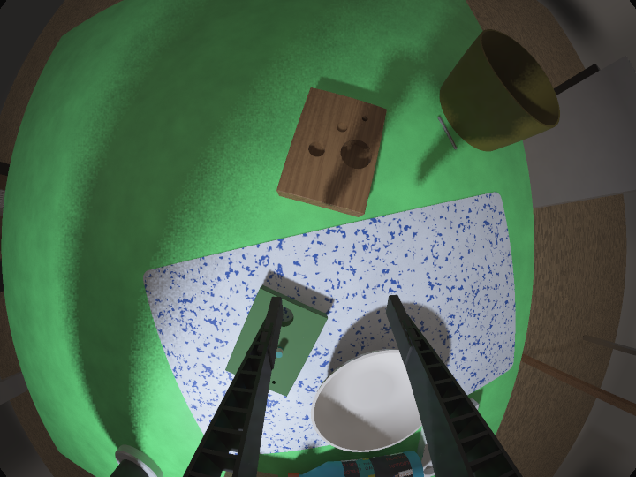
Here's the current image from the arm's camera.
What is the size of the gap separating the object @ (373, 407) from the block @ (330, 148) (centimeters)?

12cm

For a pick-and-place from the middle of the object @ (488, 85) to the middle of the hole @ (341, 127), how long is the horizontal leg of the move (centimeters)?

20cm

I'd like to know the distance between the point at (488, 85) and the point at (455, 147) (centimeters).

9cm

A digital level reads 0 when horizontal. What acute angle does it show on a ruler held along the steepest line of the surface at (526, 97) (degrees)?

87°

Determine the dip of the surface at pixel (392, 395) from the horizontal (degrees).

2°

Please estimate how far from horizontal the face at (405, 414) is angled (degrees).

48°

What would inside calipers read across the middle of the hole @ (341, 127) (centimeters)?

1cm

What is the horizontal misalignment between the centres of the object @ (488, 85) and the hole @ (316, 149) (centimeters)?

23cm

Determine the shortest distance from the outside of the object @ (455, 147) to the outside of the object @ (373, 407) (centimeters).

23cm

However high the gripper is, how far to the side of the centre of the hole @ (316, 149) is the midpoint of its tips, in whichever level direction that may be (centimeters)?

12cm

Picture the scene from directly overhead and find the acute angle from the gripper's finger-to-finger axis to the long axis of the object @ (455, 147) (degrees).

66°

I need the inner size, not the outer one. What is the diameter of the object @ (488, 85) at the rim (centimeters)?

12cm

